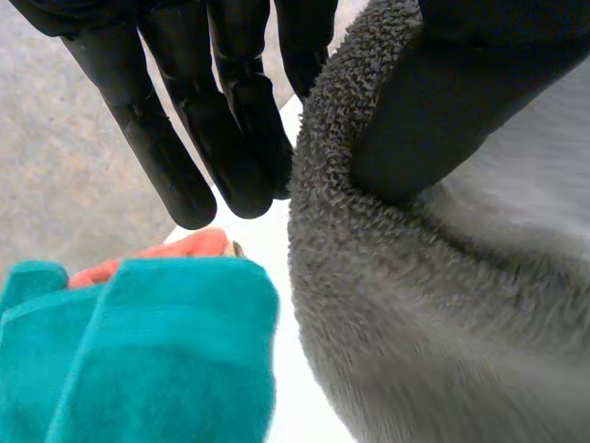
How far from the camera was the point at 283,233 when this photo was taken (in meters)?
0.419

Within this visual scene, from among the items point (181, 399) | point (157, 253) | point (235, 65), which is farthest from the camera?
point (157, 253)

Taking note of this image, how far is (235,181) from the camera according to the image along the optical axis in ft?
0.441

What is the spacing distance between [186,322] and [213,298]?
0.031 m

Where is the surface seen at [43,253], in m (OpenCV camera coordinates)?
(-0.401, 0.051, 0.587)

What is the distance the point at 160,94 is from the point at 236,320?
0.450 metres

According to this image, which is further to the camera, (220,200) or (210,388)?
(220,200)

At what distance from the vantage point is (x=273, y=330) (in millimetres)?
321

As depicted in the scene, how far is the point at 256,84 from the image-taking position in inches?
5.74

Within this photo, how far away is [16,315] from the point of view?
0.989 feet

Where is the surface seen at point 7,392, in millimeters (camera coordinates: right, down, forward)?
(-214, 127, 273)

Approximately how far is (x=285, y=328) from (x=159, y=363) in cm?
10.7

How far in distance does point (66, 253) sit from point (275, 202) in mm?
378

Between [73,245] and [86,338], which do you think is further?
[73,245]

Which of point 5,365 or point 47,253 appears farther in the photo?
point 47,253

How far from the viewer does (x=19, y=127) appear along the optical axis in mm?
529

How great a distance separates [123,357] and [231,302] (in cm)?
9.0

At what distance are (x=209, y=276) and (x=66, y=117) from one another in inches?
16.01

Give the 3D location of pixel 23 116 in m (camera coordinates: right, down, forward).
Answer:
(-0.389, -0.151, 0.527)

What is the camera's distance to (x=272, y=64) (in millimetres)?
674

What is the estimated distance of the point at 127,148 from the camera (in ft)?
1.978

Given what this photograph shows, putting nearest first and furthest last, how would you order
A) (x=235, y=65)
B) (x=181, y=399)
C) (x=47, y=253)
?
(x=235, y=65) → (x=181, y=399) → (x=47, y=253)

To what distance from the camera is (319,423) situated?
25.0 cm
